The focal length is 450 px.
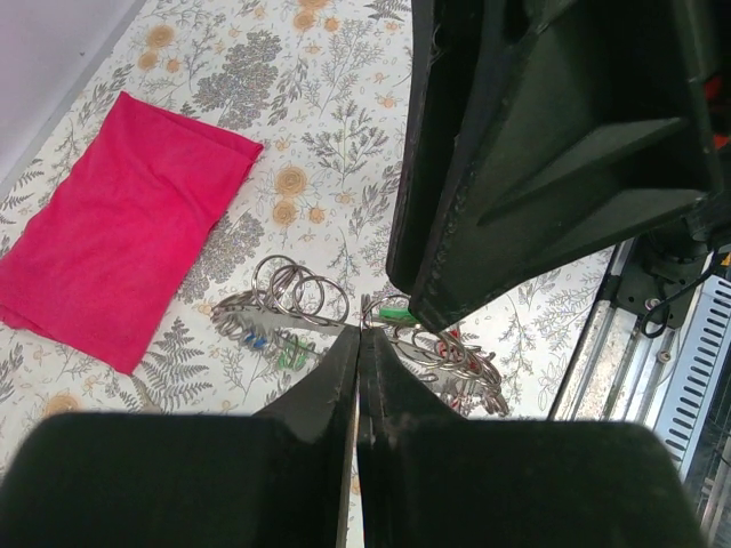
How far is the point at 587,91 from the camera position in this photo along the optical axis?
0.098m

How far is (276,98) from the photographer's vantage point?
22.32 inches

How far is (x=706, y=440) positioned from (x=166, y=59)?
775 millimetres

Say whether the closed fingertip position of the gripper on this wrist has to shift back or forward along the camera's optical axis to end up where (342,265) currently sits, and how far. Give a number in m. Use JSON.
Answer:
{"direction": "forward", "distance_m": 0.353}

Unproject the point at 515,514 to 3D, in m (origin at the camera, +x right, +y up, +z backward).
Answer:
(0.010, -0.016, -0.029)

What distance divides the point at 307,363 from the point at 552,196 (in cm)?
39.9

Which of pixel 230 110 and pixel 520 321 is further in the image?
pixel 230 110

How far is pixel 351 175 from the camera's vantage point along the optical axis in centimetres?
53.0

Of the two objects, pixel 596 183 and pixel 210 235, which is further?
pixel 210 235

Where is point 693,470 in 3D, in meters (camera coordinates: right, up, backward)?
(0.312, -0.183, -0.420)

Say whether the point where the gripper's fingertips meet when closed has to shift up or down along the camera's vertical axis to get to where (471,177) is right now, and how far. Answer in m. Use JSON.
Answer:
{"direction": "up", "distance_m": 0.042}

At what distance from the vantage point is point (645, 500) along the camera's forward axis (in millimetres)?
30

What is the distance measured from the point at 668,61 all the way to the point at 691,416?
46.6 centimetres

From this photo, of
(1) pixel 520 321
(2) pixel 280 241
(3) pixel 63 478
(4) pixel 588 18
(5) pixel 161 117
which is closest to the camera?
(3) pixel 63 478

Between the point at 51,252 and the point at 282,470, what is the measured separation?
1.967 feet

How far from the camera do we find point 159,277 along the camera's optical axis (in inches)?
19.71

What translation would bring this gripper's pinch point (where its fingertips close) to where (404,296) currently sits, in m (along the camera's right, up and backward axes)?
(0.044, 0.001, -0.334)

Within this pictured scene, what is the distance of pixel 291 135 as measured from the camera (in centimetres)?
55.1

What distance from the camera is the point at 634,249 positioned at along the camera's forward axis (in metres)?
0.468

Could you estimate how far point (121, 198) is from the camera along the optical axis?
0.530 metres

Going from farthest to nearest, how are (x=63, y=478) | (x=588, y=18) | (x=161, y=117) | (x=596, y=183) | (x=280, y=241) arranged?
(x=161, y=117), (x=280, y=241), (x=596, y=183), (x=588, y=18), (x=63, y=478)

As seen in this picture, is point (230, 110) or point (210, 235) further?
point (230, 110)

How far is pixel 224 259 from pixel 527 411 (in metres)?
0.370

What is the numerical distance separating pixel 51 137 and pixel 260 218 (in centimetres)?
32.0

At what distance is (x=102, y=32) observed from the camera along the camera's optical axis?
62.0 cm

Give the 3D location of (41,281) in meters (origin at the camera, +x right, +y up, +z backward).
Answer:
(-0.375, -0.002, -0.504)

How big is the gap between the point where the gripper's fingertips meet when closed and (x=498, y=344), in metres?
0.350
